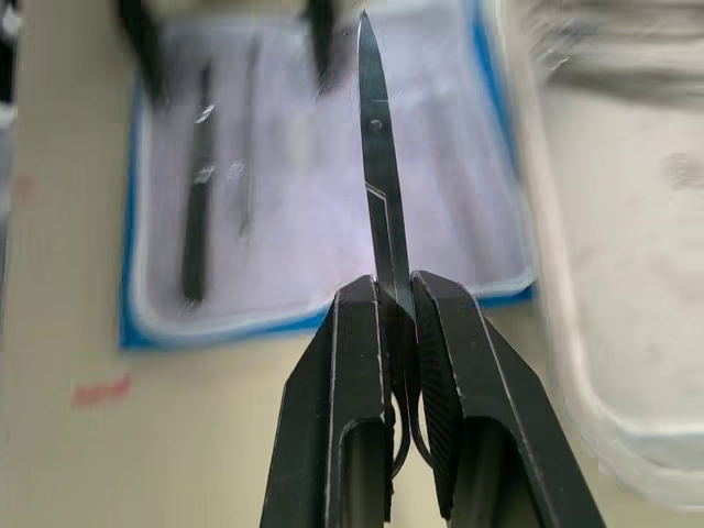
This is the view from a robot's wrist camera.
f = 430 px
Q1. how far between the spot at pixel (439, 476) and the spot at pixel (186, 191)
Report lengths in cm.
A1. 16.9 centimeters

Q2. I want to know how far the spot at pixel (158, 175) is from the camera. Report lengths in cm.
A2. 19.7 centimeters

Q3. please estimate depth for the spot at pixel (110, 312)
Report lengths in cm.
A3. 17.9 centimeters

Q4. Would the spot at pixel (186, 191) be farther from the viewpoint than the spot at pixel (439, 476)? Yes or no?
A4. yes

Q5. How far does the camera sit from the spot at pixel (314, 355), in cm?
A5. 6.9 centimeters

